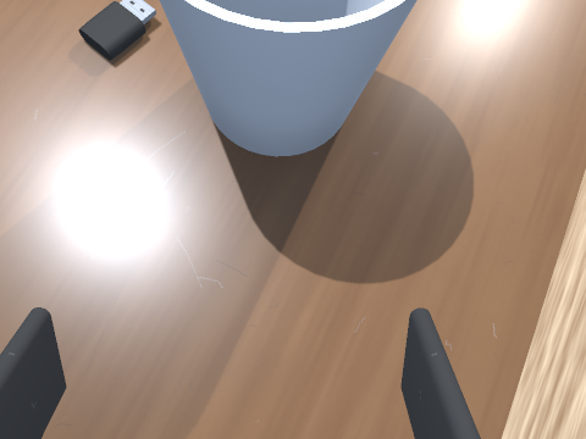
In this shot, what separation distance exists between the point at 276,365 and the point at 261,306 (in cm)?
2.1

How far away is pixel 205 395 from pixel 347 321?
2.22 inches

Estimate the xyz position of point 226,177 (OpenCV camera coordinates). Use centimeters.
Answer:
(-2.6, -1.7, 22.0)

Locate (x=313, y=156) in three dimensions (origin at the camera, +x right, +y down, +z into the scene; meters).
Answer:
(0.008, -0.026, 0.226)

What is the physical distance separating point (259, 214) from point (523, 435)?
122 millimetres

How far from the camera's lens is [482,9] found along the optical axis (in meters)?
0.26

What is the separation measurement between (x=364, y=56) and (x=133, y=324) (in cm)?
12.0

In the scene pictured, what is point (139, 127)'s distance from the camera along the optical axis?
0.740ft

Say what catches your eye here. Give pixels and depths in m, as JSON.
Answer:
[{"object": "plug", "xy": [117, 27], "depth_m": 0.233}, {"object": "cup", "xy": [283, 64], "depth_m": 0.151}]

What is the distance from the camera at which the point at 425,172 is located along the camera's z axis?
0.23m

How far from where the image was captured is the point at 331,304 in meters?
0.20

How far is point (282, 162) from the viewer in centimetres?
22.4

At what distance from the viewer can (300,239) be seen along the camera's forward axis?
212 millimetres

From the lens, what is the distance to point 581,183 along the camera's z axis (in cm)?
22.9

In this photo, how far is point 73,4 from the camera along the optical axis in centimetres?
24.6
